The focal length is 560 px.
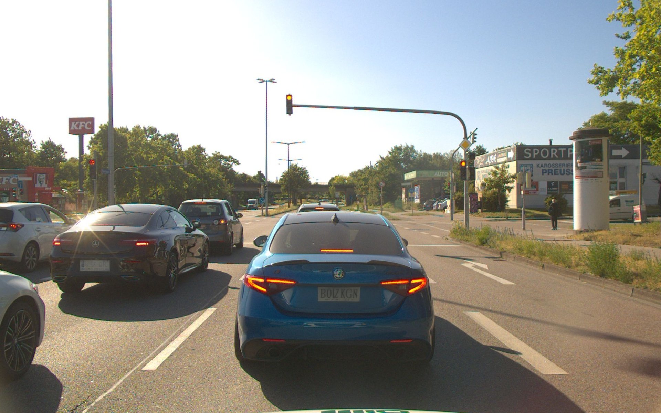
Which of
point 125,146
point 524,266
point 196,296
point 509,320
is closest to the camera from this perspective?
point 509,320

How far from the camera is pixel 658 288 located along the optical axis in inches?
374

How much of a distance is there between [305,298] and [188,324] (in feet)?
9.94

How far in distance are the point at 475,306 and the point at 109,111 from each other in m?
21.7

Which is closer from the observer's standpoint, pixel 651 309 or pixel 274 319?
pixel 274 319

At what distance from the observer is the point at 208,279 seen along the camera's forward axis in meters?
11.1

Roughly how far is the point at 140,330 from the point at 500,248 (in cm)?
1360

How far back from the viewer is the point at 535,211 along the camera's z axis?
5243cm

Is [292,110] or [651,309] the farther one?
[292,110]

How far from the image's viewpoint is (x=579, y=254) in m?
13.1

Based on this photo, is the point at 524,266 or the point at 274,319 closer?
the point at 274,319

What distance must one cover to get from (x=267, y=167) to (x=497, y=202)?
80.9ft

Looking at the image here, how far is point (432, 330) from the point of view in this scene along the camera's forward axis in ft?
15.1

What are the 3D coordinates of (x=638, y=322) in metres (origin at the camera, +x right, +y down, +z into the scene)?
(4.09, 1.54, 7.51)

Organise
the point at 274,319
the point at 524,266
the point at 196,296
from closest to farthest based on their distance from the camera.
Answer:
the point at 274,319, the point at 196,296, the point at 524,266

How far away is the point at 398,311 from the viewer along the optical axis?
4.60 m

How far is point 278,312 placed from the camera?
4.54 metres

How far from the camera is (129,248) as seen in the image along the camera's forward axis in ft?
28.0

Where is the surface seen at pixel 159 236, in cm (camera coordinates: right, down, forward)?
(-277, 51, 873)

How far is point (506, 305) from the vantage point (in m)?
8.68

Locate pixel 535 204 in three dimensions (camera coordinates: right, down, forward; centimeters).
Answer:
(1995, 11, 5564)

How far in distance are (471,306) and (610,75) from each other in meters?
20.0

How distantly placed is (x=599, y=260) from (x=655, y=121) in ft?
27.8
